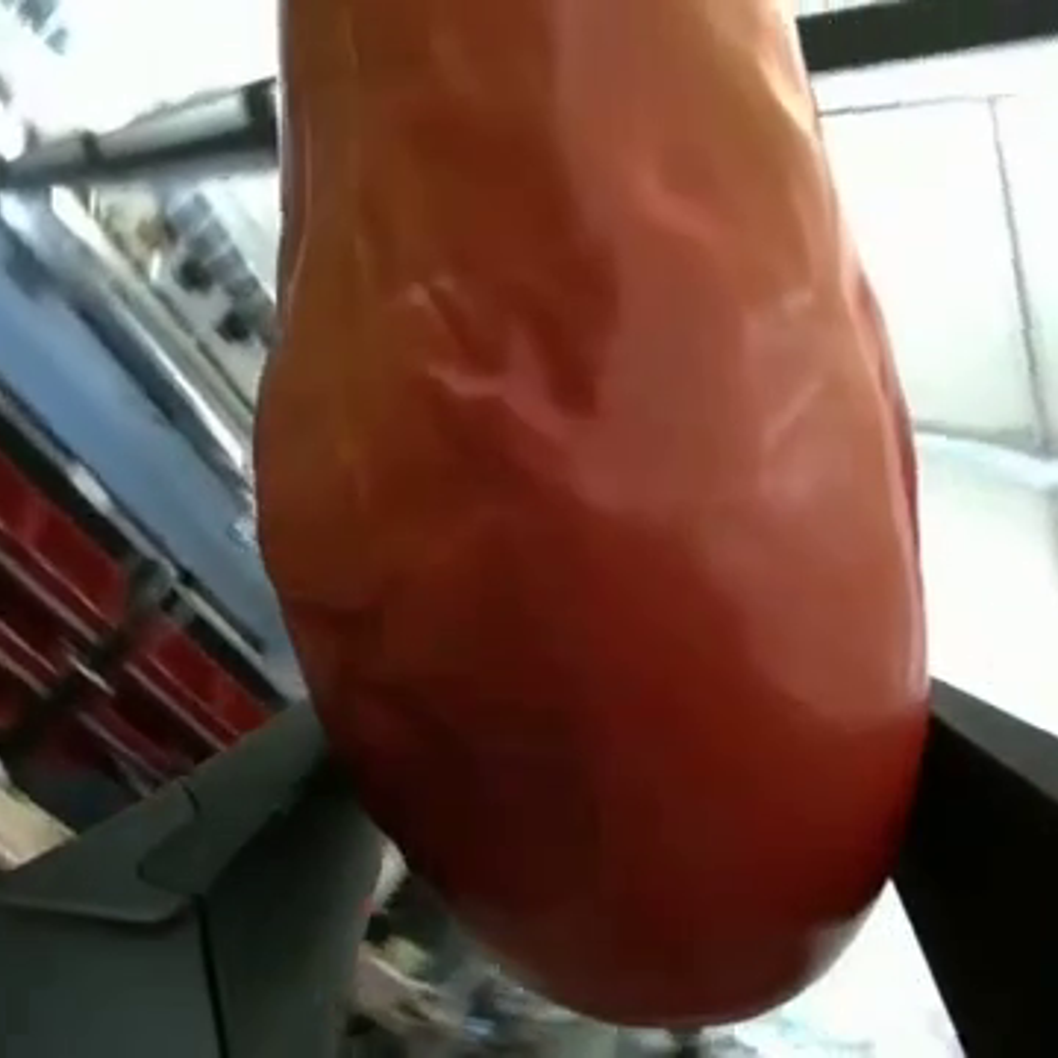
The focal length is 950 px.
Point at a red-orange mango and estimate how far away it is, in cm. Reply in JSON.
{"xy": [583, 468], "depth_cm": 6.9}
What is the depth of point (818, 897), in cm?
7.9
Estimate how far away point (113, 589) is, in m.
4.64
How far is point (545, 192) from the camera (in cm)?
6.7
